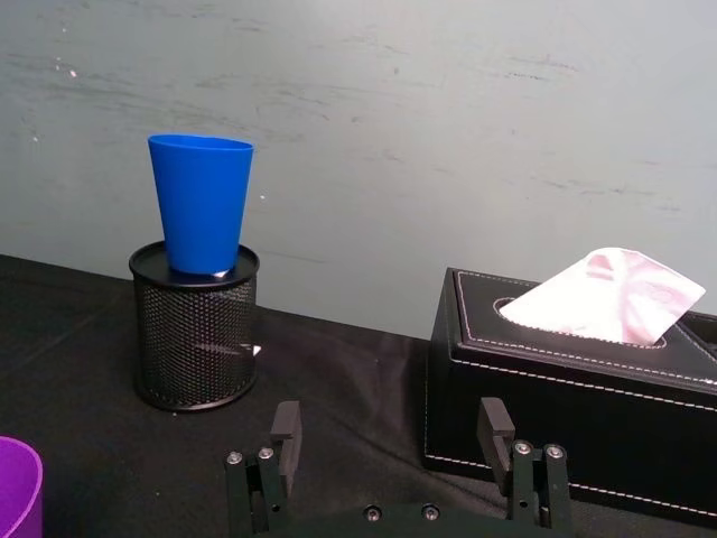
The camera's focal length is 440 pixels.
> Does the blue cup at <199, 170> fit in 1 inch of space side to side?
No.
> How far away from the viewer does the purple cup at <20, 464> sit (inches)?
6.7 inches.
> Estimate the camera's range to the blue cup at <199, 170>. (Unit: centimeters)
25.1 centimeters.
